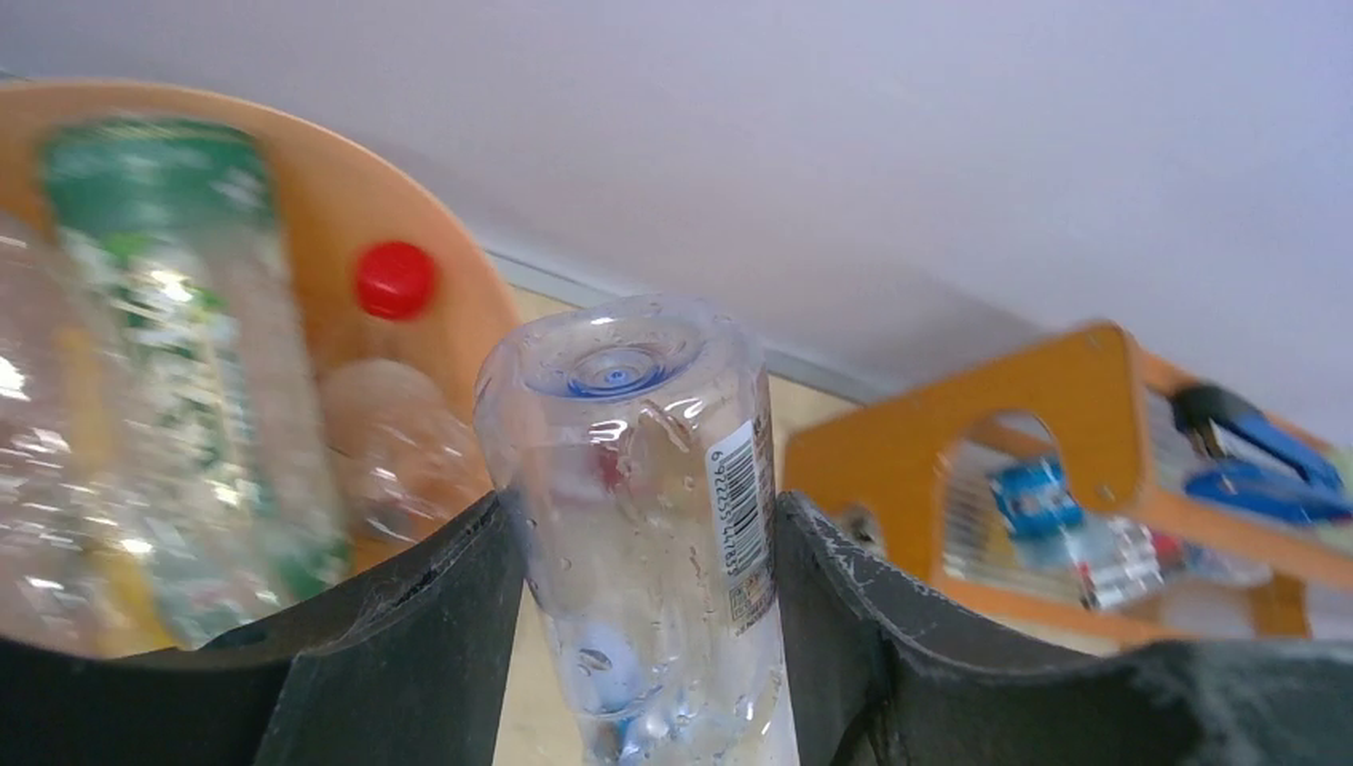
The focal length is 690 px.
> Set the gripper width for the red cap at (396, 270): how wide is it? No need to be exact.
around 29 mm
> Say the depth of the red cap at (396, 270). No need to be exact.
around 273 mm
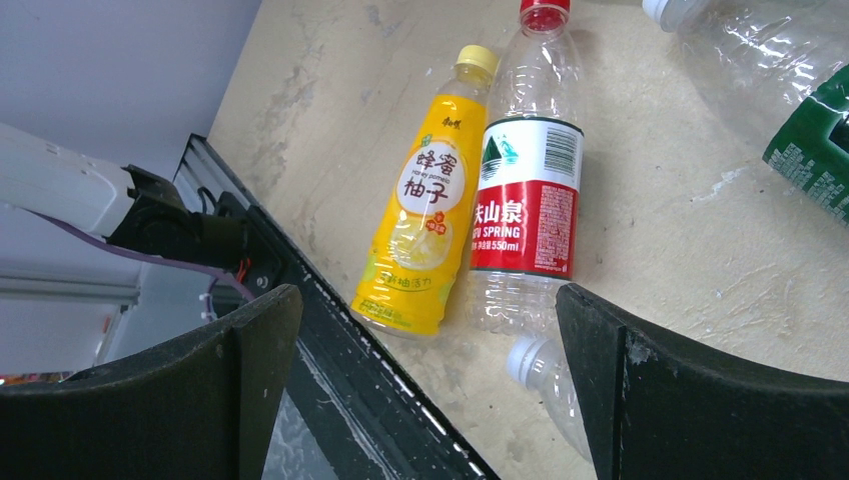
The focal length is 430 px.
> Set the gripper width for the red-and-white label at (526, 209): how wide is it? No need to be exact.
around 58 mm
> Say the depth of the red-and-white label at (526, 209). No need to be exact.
around 243 mm
